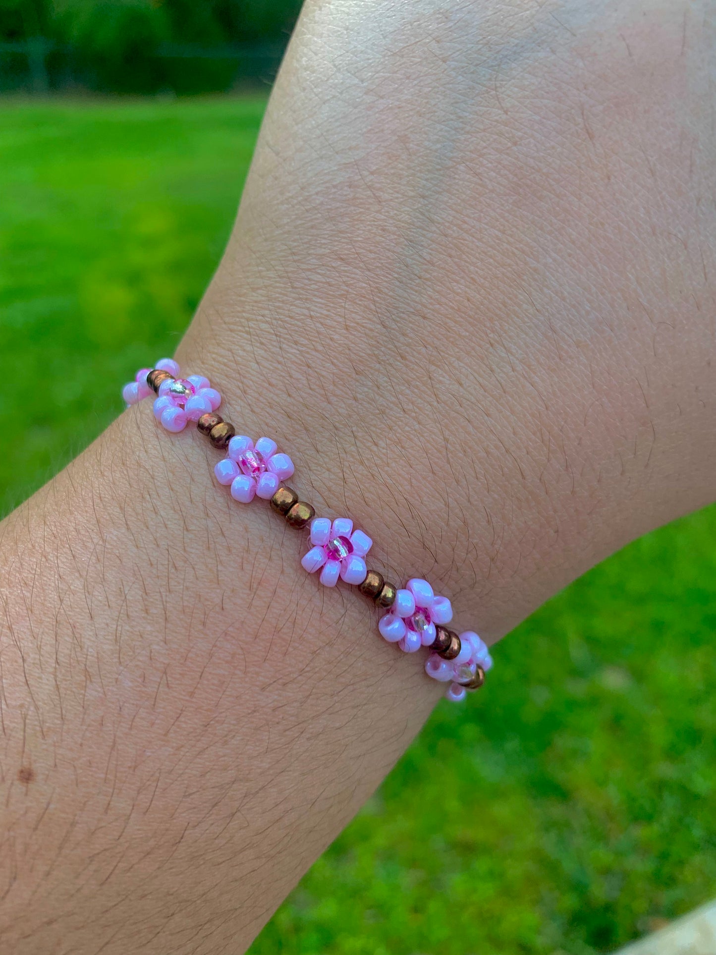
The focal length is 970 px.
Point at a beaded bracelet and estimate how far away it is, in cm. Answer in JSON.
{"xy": [325, 533], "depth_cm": 11.5}
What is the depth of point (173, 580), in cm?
11.4
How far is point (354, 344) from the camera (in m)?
0.121
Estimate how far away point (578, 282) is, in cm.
12.0
